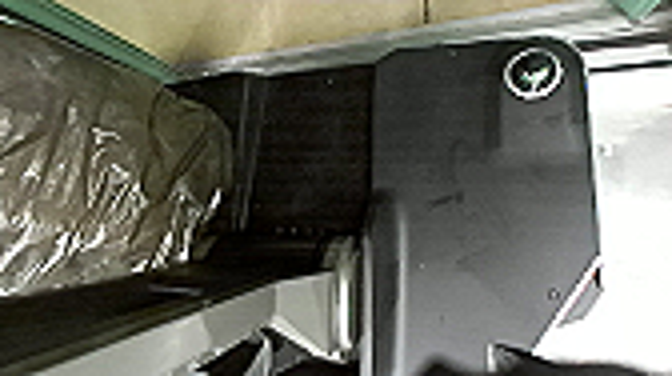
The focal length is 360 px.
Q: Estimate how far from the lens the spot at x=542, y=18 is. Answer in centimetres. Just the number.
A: 62.2
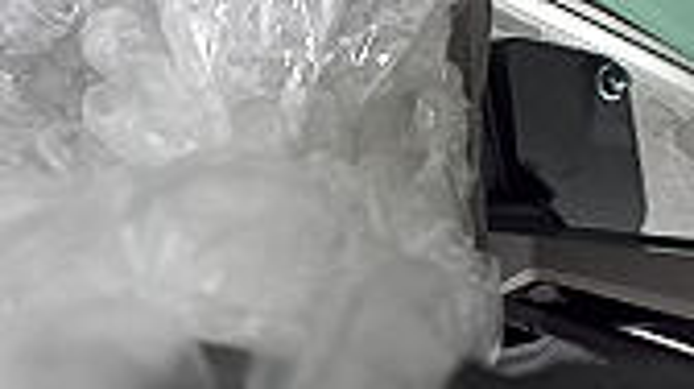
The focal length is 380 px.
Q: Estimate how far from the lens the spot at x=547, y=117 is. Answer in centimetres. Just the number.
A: 54.3
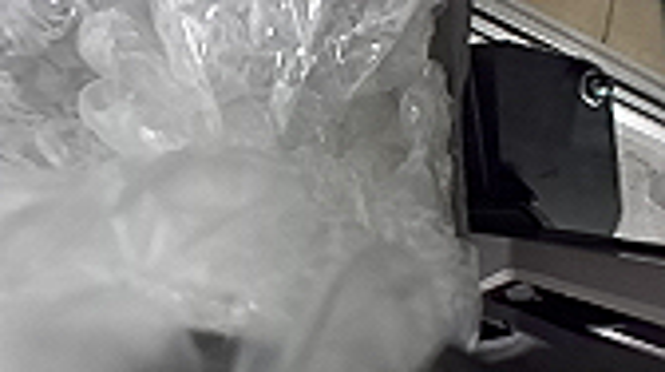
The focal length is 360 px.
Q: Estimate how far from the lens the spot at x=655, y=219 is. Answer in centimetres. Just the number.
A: 99.9
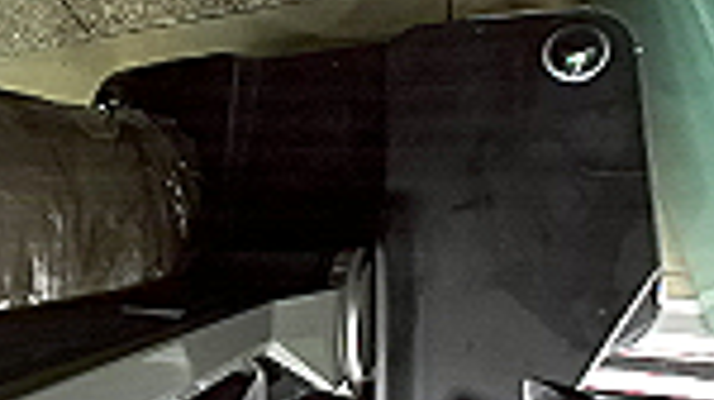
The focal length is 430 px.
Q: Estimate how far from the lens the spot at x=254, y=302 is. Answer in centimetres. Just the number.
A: 24.4
